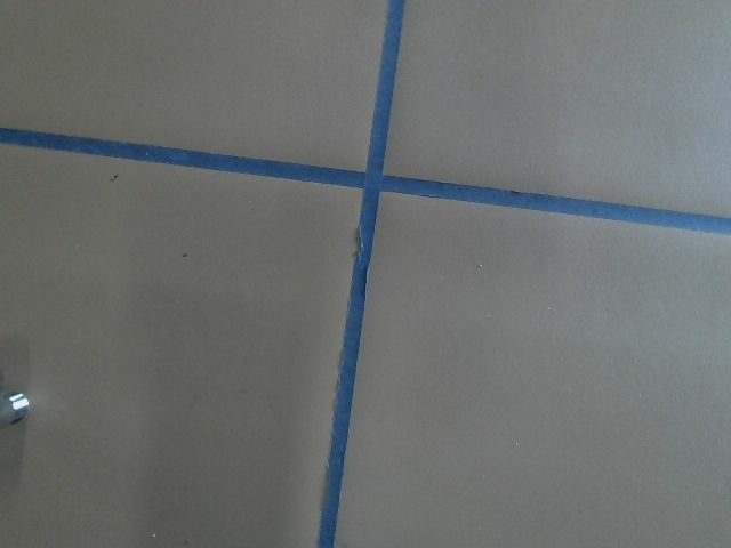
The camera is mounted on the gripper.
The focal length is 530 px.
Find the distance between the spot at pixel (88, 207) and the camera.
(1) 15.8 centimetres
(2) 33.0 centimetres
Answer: (2)
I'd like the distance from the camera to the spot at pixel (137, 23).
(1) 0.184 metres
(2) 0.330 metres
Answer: (2)
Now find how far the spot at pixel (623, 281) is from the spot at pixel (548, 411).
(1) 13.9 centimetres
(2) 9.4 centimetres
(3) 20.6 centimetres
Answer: (2)
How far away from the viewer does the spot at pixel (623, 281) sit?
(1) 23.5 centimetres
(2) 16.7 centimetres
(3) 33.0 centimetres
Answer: (3)
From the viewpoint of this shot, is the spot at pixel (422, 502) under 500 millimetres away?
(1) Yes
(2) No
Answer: (1)
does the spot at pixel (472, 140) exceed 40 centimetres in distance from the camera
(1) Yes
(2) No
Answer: (2)
